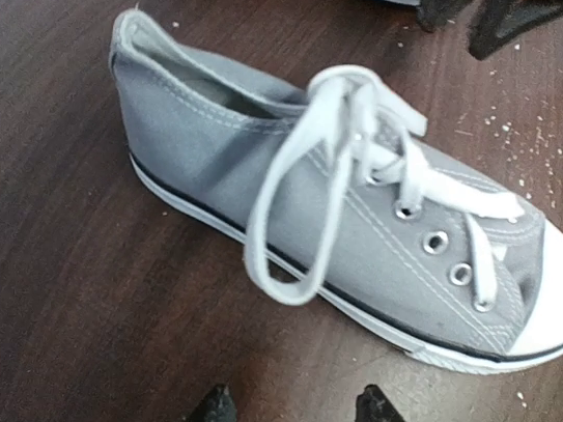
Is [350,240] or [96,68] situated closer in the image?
[350,240]

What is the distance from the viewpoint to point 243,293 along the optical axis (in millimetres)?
154

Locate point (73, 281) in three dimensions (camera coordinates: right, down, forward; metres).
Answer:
(-0.103, 0.034, 0.149)

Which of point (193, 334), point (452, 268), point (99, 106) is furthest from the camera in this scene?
point (99, 106)

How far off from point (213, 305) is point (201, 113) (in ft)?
0.275

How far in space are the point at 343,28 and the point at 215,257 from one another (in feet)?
0.560

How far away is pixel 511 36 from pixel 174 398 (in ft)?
0.767

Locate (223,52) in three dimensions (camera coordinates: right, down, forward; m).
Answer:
(-0.036, -0.097, 0.197)

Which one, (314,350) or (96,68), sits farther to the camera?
(96,68)

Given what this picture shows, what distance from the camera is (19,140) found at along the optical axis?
0.170m

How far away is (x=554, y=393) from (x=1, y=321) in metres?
0.316

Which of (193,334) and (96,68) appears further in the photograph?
(96,68)

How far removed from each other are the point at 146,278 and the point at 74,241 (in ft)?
0.148

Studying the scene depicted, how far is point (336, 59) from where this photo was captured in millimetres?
202

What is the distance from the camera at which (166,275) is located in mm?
154

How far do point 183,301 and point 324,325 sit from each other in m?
0.065

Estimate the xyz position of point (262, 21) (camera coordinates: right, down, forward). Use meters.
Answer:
(-0.013, -0.126, 0.209)

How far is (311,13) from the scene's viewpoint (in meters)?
0.215

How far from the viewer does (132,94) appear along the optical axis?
0.384ft

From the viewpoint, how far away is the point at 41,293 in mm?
145

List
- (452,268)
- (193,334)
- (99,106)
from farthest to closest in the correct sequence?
(99,106) → (193,334) → (452,268)

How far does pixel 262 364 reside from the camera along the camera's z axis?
0.145 metres

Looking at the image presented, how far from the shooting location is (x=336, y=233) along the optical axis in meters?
0.129
